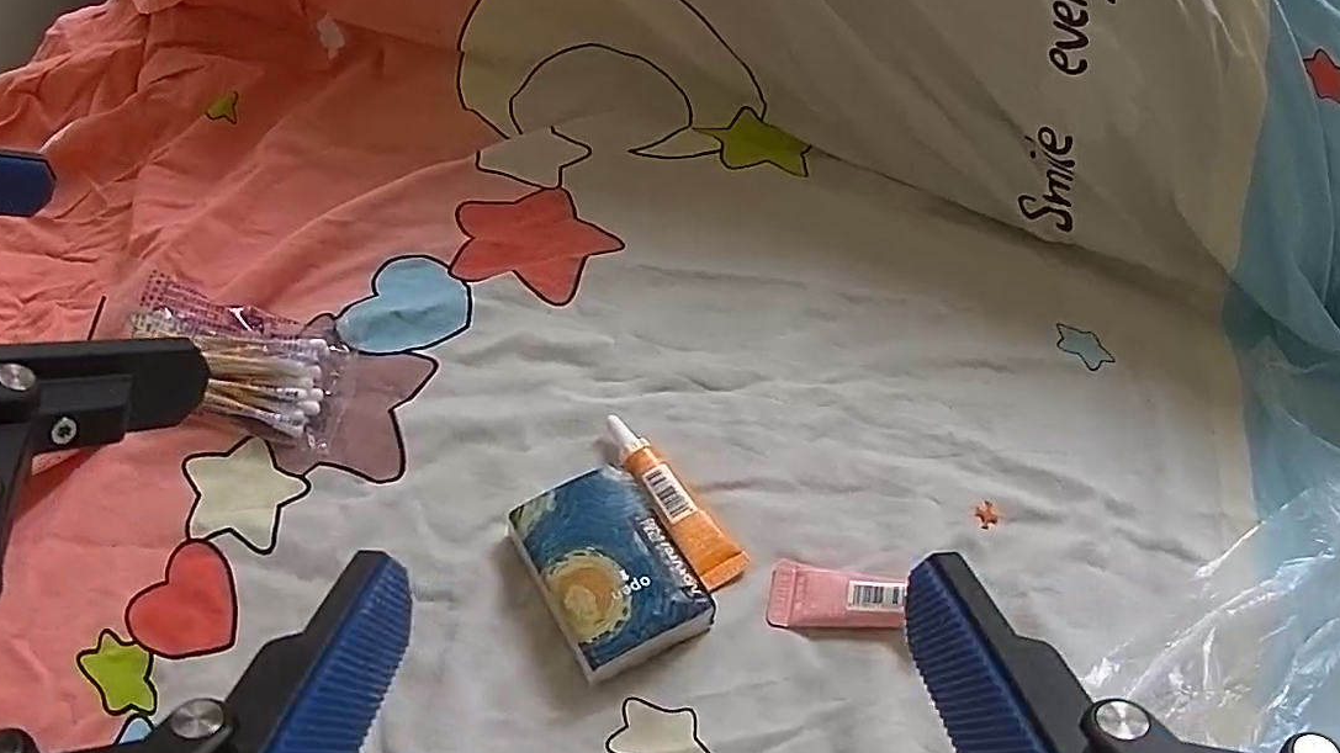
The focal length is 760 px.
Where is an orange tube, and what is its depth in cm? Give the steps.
Pixel: (678, 503)
Edges: (612, 415), (733, 582)
Span in the image = √((733 − 612)² + (582 − 415)²) = 206 px
True span ≈ 7.7 cm
Distance from the camera = focal length × true span ÷ span in the image = 760 × 7.7 ÷ 206 = 28.4 cm
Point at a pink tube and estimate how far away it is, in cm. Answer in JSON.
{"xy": [838, 592], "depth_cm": 25.0}
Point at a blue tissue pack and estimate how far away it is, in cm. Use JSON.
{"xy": [613, 583], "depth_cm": 23.1}
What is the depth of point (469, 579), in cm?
25.0
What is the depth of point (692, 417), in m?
0.299
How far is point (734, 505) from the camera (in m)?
0.276
